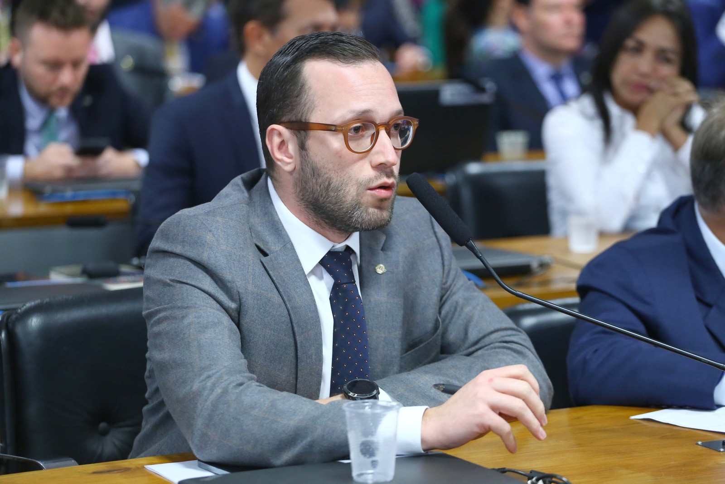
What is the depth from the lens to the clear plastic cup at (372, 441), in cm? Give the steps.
Edge pixels: (372, 400), (372, 483)
Actual size across the view ≈ 10.1 cm
Size in the image = 483 − 400 = 83 px
Focal length ≈ 1860 px
Depth = focal length × actual size / size in the image = 1860 × 10.1 / 83 = 226.3 cm
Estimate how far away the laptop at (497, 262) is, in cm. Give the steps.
Edge pixels: (456, 259), (551, 262)
Actual size across the view ≈ 25.9 cm
Size in the image = √((551 − 456)² + (262 − 259)²) = 95 px
Depth = focal length × actual size / size in the image = 1860 × 25.9 / 95 = 507.1 cm
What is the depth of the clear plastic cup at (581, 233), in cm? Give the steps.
Edge pixels: (582, 214), (582, 253)
Actual size across the view ≈ 12.1 cm
Size in the image = 253 − 214 = 39 px
Depth = focal length × actual size / size in the image = 1860 × 12.1 / 39 = 577.1 cm
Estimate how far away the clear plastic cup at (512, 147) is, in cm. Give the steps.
Edge pixels: (496, 144), (528, 144)
Actual size across the view ≈ 15.1 cm
Size in the image = 528 − 496 = 32 px
Depth = focal length × actual size / size in the image = 1860 × 15.1 / 32 = 877.7 cm
